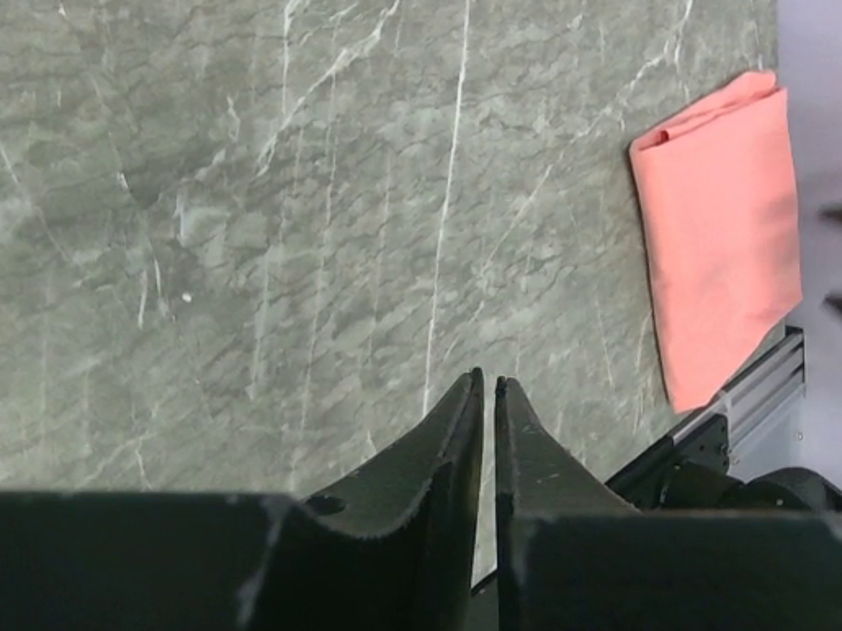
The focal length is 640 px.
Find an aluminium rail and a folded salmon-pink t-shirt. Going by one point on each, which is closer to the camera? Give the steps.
Aluminium rail: pixel (738, 407), depth ≈ 67.6 cm
Folded salmon-pink t-shirt: pixel (721, 228), depth ≈ 55.7 cm
Comparison: 55.7 < 67.6
Closer: folded salmon-pink t-shirt
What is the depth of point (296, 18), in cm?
30.7
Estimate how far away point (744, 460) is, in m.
0.71
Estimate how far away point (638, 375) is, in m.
0.55
